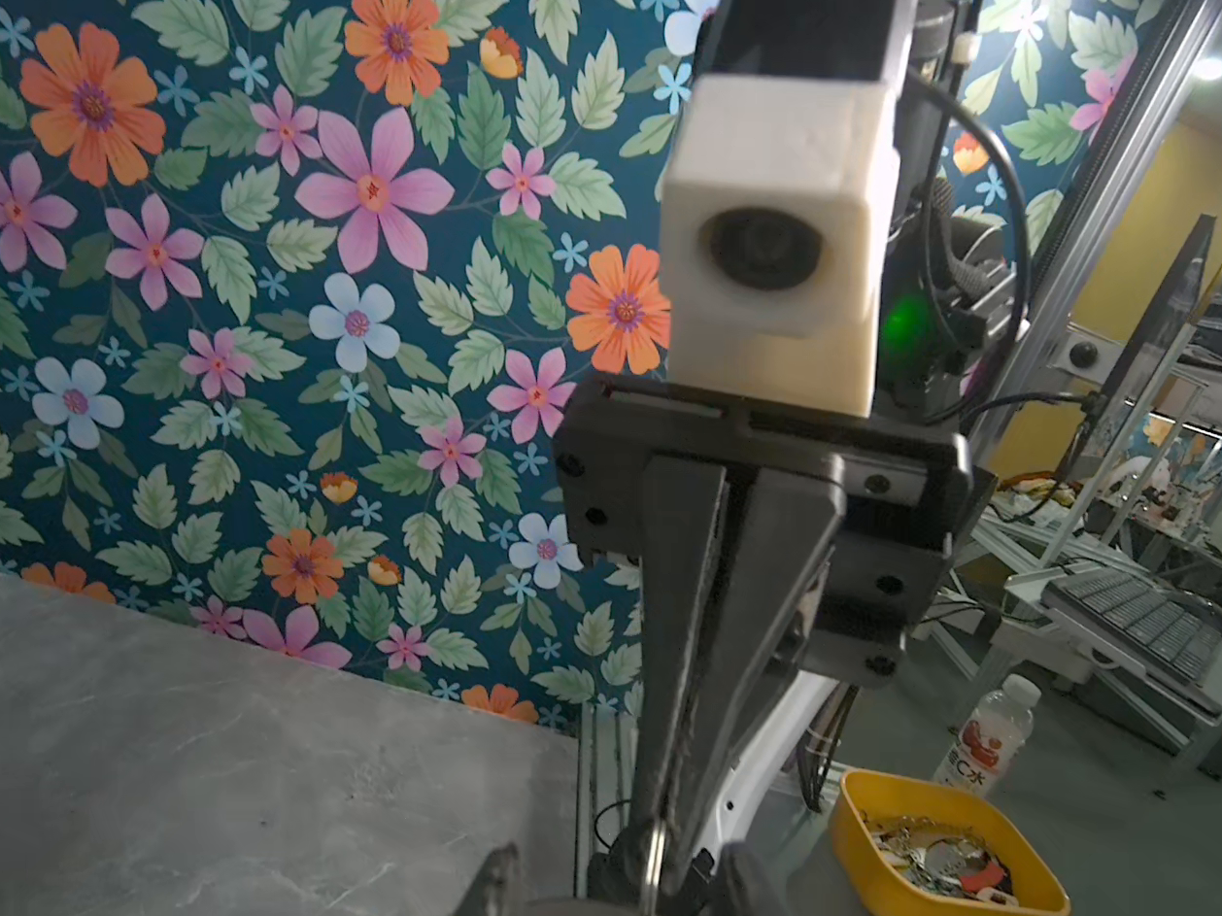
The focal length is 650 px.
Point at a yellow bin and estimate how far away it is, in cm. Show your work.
Position in the image: (878, 797)
Opposite edges: (831, 839), (1064, 890)
Apparent size = √((1064 - 831)² + (890 - 839)²) = 239 px
Real size ≈ 26.2 cm
Distance = focal length · real size / apparent size = 650 · 26.2 / 239 = 71.3 cm
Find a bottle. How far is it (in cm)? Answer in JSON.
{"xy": [995, 731], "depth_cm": 84.8}
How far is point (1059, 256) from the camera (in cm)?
64.0
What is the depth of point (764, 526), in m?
0.146
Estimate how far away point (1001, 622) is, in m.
0.743
